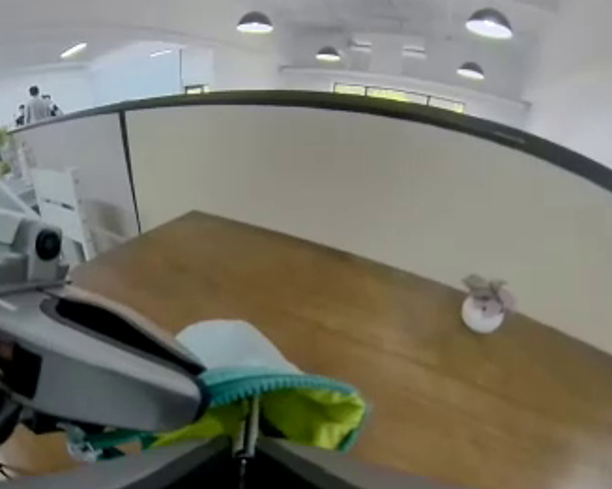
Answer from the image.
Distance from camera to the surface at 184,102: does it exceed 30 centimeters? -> Yes.
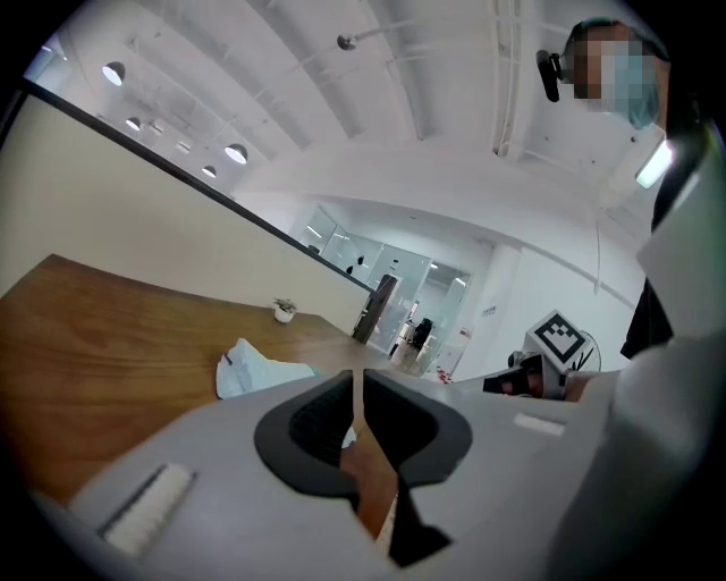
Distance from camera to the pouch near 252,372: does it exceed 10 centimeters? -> Yes.
